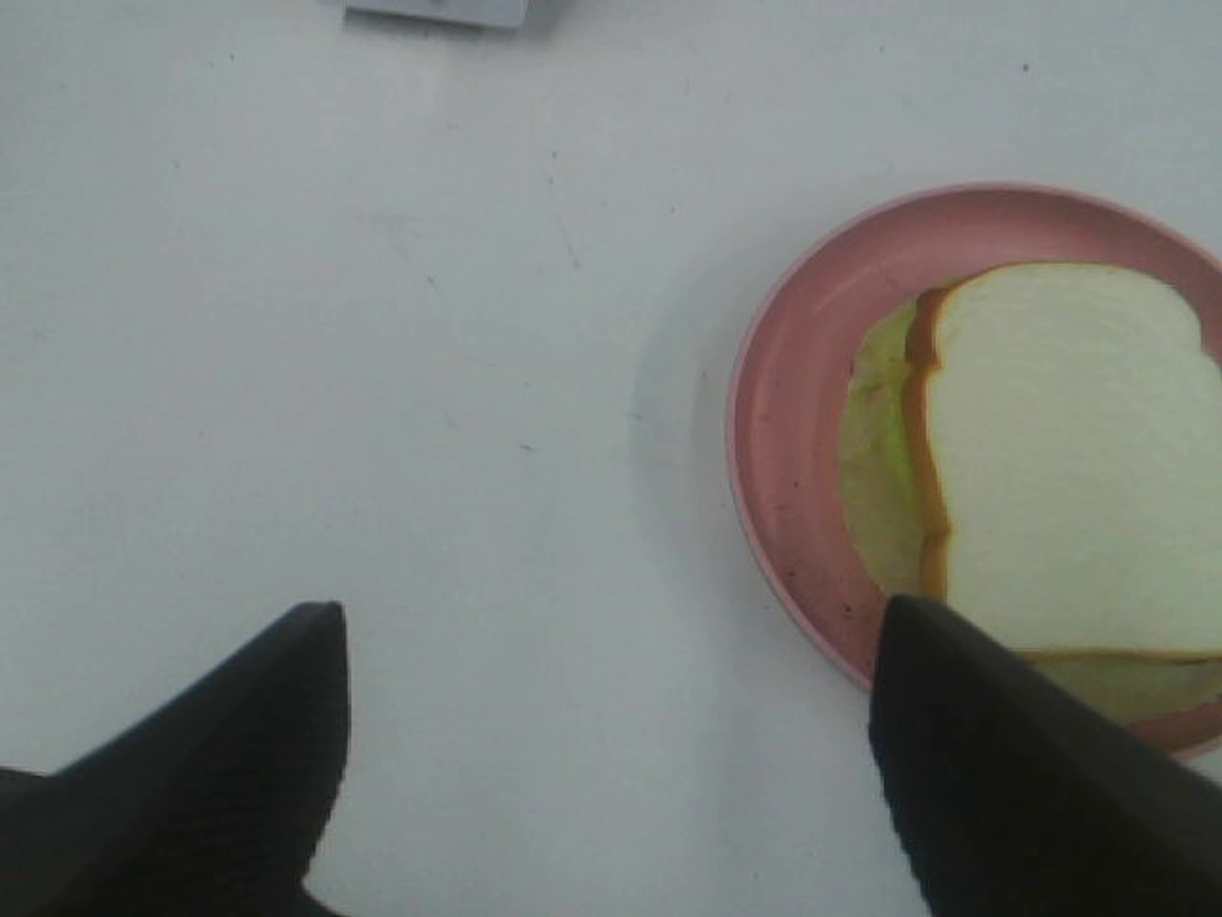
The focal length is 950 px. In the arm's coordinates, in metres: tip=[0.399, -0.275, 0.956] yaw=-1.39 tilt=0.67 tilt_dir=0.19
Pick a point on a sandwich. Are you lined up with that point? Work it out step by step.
Sandwich: pixel (1053, 478)
Going straight down, the gripper lands at: (597, 701)
Offset right in the image: about 0.143 m
Offset up in the image: about 0.066 m
Image right, in the arm's axes = (cos(yaw), sin(yaw)) = (cos(-1.39), sin(-1.39)) = (0.180, -0.984)
Image up, in the arm's axes = (-sin(yaw), cos(yaw)) = (0.984, 0.180)
Move = offset right * image right + offset up * image up = 0.143 * (0.180, -0.984) + 0.066 * (0.984, 0.180) = (0.091, -0.129) m
New position = tip + move = (0.399, -0.275) + (0.091, -0.129) = (0.490, -0.404) m
Length of the move = sqrt(0.091^2 + (-0.129)^2) = 0.158 m
Lined up (within 0.02 m)? 0.158 >= 0.02, so no
